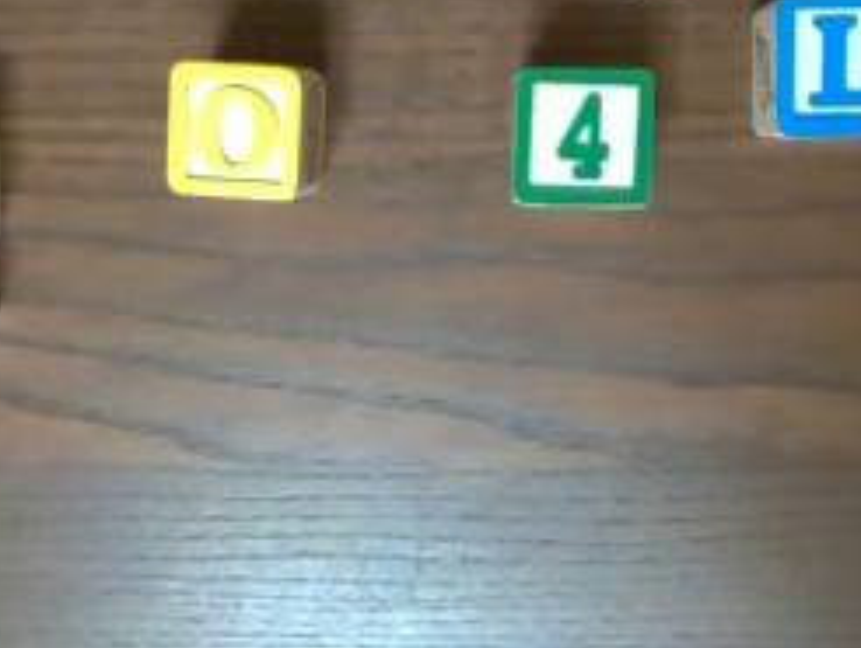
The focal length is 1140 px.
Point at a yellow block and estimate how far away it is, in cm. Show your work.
Position in the image: (243, 103)
Endpoints: (245, 64), (245, 197)
Span in pixels = 197 - 64 = 133 px
Real span ≈ 3.0 cm
Distance = focal length · real span / span in pixels = 1140 · 3.0 / 133 = 25.7 cm
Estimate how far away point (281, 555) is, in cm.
30.2
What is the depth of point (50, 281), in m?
0.30
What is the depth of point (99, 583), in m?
0.31
